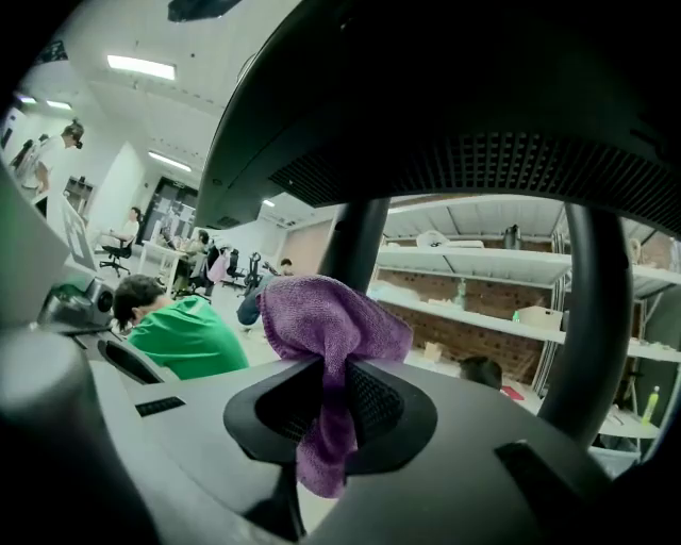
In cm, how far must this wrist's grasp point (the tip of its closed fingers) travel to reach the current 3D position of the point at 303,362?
2.1

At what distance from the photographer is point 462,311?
0.816m

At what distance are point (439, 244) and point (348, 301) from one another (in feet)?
4.518

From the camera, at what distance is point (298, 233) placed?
14.995ft

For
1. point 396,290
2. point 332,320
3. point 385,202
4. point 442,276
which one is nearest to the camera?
point 332,320

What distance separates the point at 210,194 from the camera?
4.82 inches

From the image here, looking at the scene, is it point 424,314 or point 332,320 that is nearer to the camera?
point 332,320

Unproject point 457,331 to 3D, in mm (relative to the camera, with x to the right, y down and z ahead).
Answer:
(1127, 541, 1265)

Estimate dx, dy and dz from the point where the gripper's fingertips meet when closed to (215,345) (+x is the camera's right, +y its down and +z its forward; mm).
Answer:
(-439, 209, 376)

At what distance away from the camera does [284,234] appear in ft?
16.561

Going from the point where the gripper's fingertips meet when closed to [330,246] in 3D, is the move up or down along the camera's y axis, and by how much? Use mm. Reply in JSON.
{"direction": "up", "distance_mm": 78}

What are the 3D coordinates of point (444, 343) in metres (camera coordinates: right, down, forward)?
(1.036, 0.669, 1.322)

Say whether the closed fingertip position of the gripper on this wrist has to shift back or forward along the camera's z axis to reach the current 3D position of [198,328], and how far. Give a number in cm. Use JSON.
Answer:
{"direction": "forward", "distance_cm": 35.4}

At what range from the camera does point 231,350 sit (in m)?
0.538

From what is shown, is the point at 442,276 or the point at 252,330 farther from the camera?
the point at 252,330

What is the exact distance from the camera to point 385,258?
1661 millimetres

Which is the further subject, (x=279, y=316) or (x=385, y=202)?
(x=385, y=202)

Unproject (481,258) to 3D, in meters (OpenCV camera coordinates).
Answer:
(0.955, -0.105, 0.855)

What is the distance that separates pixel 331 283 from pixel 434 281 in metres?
1.806

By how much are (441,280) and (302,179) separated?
72.02 inches

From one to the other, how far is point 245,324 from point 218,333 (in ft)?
4.886

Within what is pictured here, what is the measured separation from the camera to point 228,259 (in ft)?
7.834

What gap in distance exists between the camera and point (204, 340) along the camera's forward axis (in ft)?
1.503

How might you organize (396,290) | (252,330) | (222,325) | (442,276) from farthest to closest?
(252,330), (442,276), (396,290), (222,325)

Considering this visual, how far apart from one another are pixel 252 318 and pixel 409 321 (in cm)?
184.1

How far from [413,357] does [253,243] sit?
15.794ft

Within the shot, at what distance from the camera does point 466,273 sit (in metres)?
1.289
